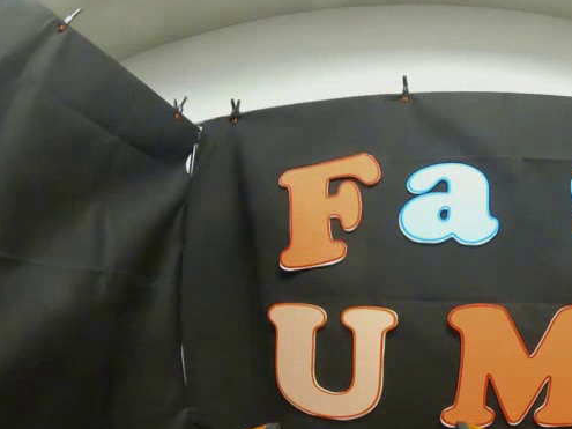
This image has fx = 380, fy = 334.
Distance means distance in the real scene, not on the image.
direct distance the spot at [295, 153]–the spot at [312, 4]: 1351 mm
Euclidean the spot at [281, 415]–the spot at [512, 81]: 1542 mm
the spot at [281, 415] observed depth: 812 mm
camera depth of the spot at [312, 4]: 1784 mm
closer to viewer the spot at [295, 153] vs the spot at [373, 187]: the spot at [373, 187]
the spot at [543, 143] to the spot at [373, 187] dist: 489 mm
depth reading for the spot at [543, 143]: 800 mm
